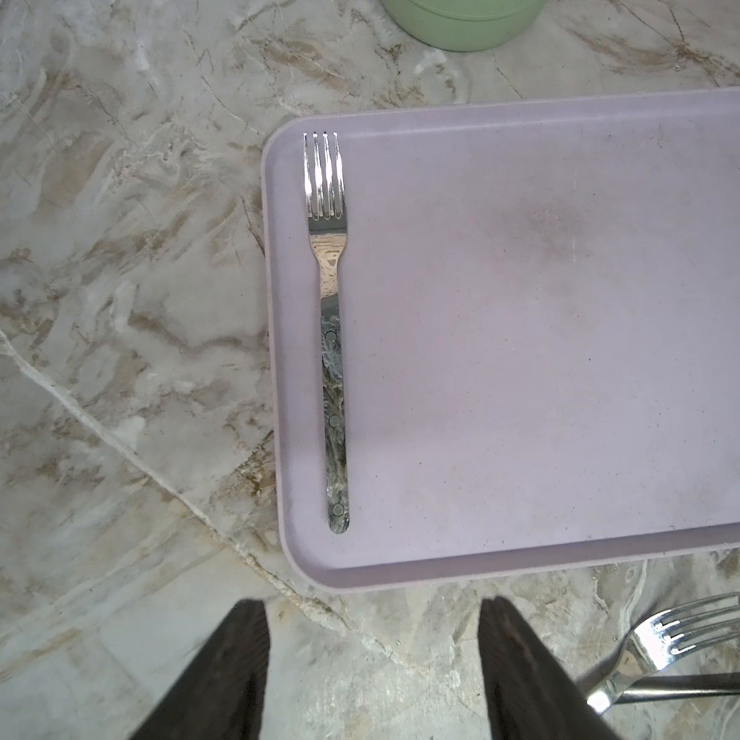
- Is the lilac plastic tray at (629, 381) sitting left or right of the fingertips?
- right
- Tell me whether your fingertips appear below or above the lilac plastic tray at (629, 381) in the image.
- below
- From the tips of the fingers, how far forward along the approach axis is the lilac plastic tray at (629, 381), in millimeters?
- 162 millimeters
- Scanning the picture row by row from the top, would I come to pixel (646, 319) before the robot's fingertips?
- yes
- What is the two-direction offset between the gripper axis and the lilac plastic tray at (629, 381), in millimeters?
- 152 millimeters to the right / 27 millimeters down
